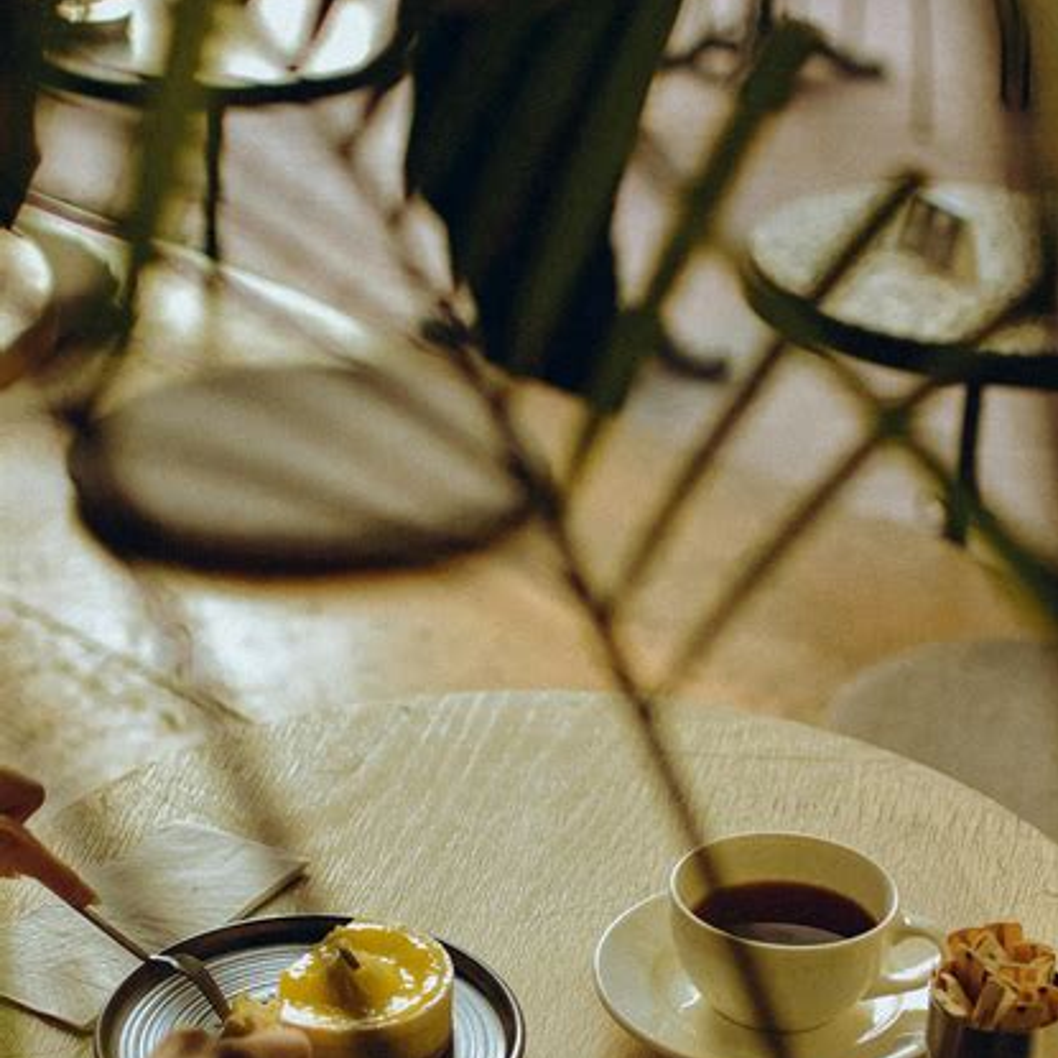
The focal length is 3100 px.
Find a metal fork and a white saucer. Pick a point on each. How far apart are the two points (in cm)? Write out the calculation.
Metal fork: pixel (164, 959), depth ≈ 138.6 cm
White saucer: pixel (717, 1038), depth ≈ 136.9 cm
Offset across the image ≈ 24.9 cm
Depth offset = 138.6 - 136.9 = 1.7 cm
Total distance = √(offset across the image² + depth offset²) = √(24.9² + 1.7²) = 25.0 cm
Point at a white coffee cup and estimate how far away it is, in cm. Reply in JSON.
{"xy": [809, 911], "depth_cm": 137.7}
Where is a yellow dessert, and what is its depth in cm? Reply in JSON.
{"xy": [363, 1003], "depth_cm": 133.5}
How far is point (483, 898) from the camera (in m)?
1.495
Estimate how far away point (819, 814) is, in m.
1.559
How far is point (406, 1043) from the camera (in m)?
1.327
